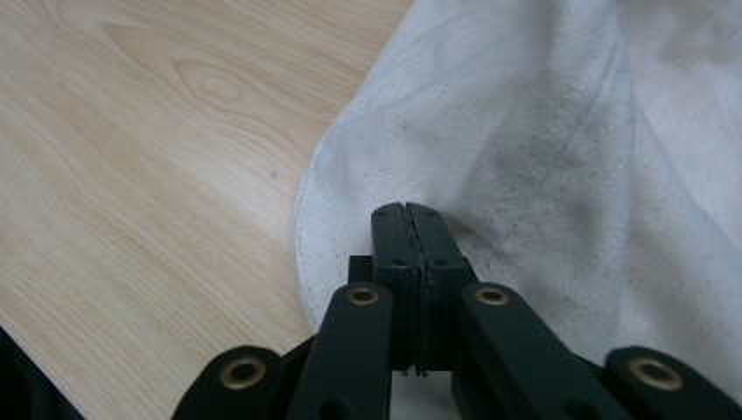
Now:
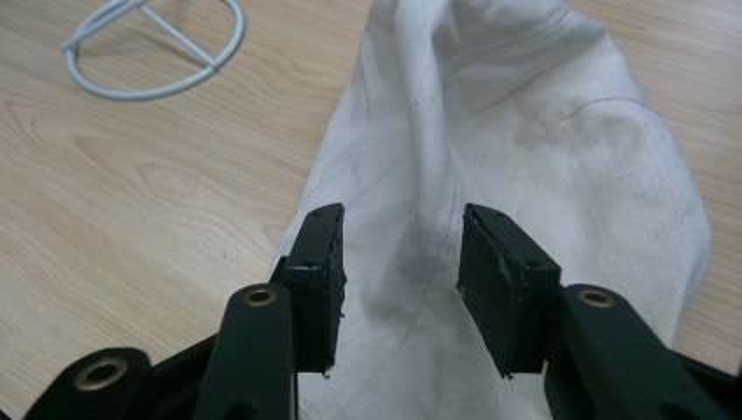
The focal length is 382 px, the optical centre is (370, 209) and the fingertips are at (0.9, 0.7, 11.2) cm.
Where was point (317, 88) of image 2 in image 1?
out of view
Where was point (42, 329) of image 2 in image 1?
[55, 241]
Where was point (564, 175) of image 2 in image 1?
[729, 108]
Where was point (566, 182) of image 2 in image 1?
[730, 118]
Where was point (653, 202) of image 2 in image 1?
out of view
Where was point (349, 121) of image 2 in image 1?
[434, 6]
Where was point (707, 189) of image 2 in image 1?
out of view
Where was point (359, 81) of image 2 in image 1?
out of view
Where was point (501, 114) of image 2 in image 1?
[649, 14]
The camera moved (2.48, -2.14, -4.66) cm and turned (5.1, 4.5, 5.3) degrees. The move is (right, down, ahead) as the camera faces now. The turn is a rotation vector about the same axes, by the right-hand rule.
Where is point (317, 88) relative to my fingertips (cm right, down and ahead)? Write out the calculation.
Match in image 1: out of view, so can't triangulate
Depth by eye ≈ 26.9 cm
Right of the camera = (x - centre x) * depth / focal length = (317 - 370) * 26.9 / 382 = -3.7 cm
Down from the camera = (y - centre y) * depth / focal length = (88 - 209) * 26.9 / 382 = -8.5 cm
Offset = (right, down, depth) - fingertips = (-3.7, -8.5, 26.9) - (0.9, 0.7, 11.2) = (-4.6, -9.2, 15.7) cm
Is that point where the fingertips would close? no
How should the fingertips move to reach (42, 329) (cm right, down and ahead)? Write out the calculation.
Match in image 1: (55, 241)
Lens distortion: small
Corrected for the turn = (55, 241) rotated by (-5.1, -4.5, -5.3) degrees = (2, 312)
Parallax in x = 2 - 42 = -40 px
Pixels from centre = 2 - 370 = -368 px
Depth = (focal length * move right - pixels from centre * move ahead) / parallax = (382 * 2.48 - (-368) * (-4.66)) / (-40) = (947.36 - 1714.88) / (-40) = -767.52 / (-40) = 19.2 cm
Right of the camera ≈ -16.7 cm
Down from the camera ≈ 6.1 cm
Offset = (right, down, depth) - fingertips = (-16.7, 6.1, 19.2) - (0.9, 0.7, 11.2) = (-17.6, 5.4, 8.0) cm
Is that point where the fingertips would close? no
